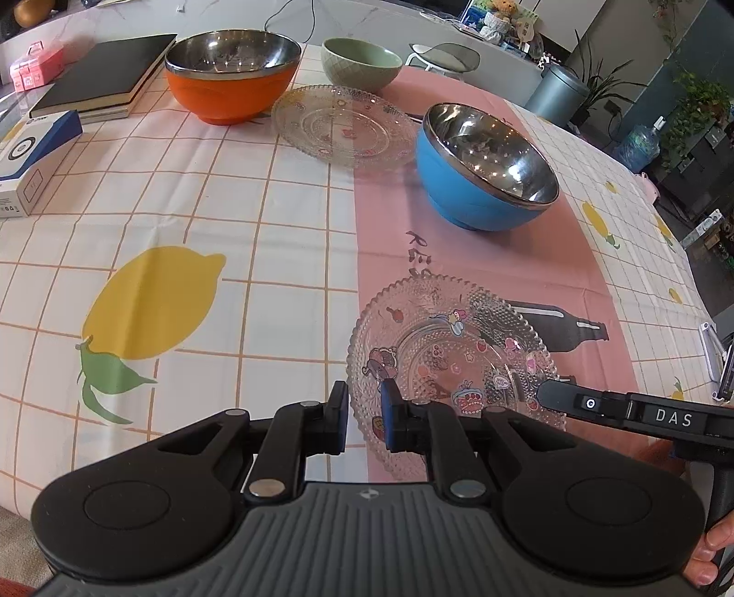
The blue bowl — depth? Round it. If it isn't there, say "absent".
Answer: The distance between the camera and the blue bowl comes out to 9 inches.
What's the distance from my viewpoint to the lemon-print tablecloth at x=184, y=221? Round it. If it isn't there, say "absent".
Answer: The z-distance from the camera to the lemon-print tablecloth at x=184, y=221 is 8 inches.
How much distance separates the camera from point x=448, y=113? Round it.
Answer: The estimated depth of point x=448, y=113 from the camera is 10 inches.
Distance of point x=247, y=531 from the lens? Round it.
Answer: From where the picture was taken, point x=247, y=531 is about 2 inches away.
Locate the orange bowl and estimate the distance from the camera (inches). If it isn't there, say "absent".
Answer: x=230, y=87, 9 inches
